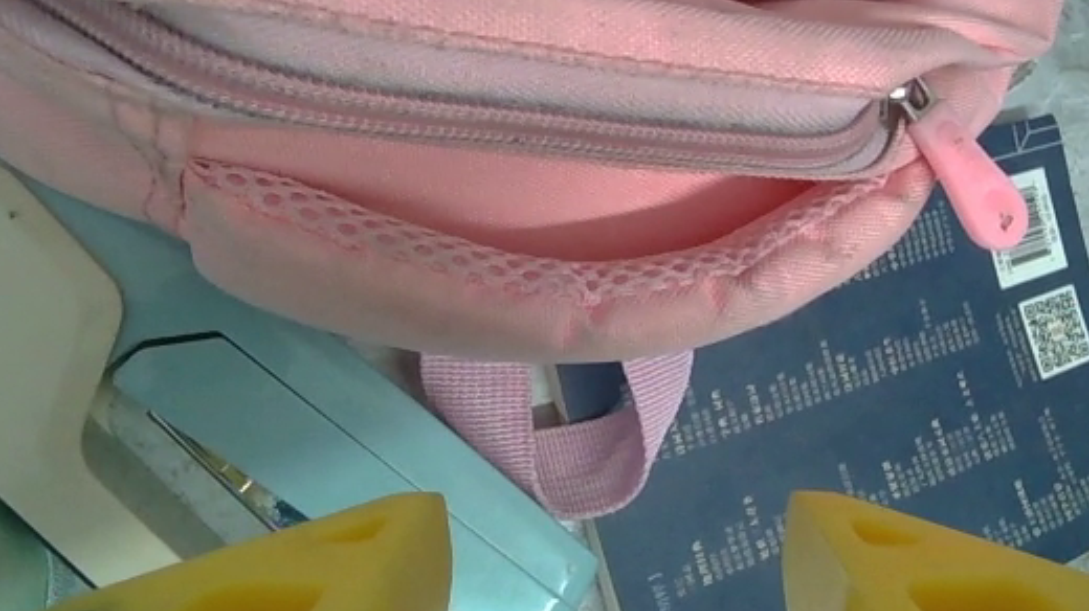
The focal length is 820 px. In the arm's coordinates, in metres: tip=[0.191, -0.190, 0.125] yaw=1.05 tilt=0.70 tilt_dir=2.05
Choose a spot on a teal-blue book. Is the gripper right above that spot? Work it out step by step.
Teal-blue book: pixel (344, 459)
Going straight down, the gripper lands at: (448, 443)
Offset right in the image ≈ -0.020 m
Offset up in the image ≈ -0.003 m
Image right, in the arm's axes = (cos(yaw), sin(yaw)) = (cos(1.05), sin(1.05)) = (0.498, 0.867)
Image up, in the arm's axes = (-sin(yaw), cos(yaw)) = (-0.867, 0.498)
Move = offset right · image right + offset up · image up = -0.020 · (0.498, 0.867) + (-0.003) · (-0.867, 0.498) = (-0.007, -0.019) m
Goal = tip + move = (0.191, -0.190) + (-0.007, -0.019) = (0.184, -0.209) m
Distance to move = √((-0.007)² + (-0.019)²) = 0.02025 m
Lined up (within 0.02 m)? 0.02025 ≥ 0.02, so no
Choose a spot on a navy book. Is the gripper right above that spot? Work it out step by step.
Navy book: pixel (909, 459)
Going straight down, the gripper lands at: (448, 443)
Offset right in the image ≈ 0.141 m
Offset up in the image ≈ -0.017 m
Image right, in the arm's axes = (cos(yaw), sin(yaw)) = (cos(1.05), sin(1.05)) = (0.498, 0.867)
Image up, in the arm's axes = (-sin(yaw), cos(yaw)) = (-0.867, 0.498)
Move = offset right · image right + offset up · image up = 0.141 · (0.498, 0.867) + (-0.017) · (-0.867, 0.498) = (0.085, 0.114) m
Goal = tip + move = (0.191, -0.190) + (0.085, 0.114) = (0.276, -0.076) m
Distance to move = √(0.085² + 0.114²) = 0.142 m
Lined up (within 0.02 m)? 0.142 ≥ 0.02, so no
